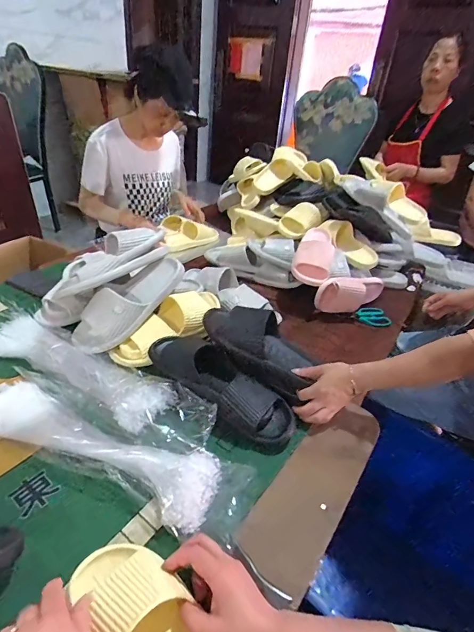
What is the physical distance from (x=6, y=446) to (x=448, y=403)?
88.3cm

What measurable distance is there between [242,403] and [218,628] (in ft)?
1.030

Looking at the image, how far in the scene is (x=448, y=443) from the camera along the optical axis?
849mm

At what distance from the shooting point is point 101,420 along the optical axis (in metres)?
0.609

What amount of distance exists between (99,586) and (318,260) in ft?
2.696

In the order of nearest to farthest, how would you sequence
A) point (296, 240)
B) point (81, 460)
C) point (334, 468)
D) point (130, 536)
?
point (130, 536)
point (81, 460)
point (334, 468)
point (296, 240)

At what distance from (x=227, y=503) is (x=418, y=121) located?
69.44 inches

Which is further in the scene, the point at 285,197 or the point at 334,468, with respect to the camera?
the point at 285,197

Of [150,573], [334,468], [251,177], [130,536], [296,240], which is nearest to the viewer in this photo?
[150,573]

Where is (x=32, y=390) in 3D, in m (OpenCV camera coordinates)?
(-0.376, 0.136, 0.658)

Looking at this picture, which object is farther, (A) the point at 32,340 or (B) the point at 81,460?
(A) the point at 32,340

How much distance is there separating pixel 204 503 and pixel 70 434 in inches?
10.09

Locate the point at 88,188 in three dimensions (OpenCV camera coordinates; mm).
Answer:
(-537, -462, 1298)

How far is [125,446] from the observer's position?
576 mm

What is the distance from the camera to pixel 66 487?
537 millimetres

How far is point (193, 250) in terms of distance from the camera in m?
1.311

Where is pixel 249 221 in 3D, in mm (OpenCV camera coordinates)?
(43, -323, 1232)

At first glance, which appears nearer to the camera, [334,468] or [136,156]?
[334,468]

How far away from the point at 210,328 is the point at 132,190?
0.894m

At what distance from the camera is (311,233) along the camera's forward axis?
3.587 feet

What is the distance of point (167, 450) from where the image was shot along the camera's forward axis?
0.575 m

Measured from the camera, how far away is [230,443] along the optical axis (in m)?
0.621

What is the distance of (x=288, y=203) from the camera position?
1.317 meters
